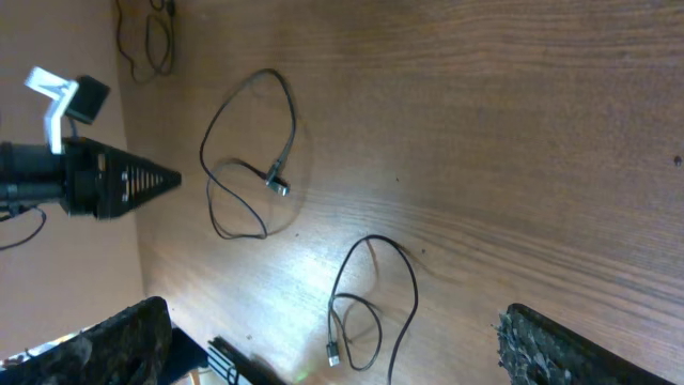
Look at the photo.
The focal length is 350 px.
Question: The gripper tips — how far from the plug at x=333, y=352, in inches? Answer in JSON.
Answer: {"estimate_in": 16.0}

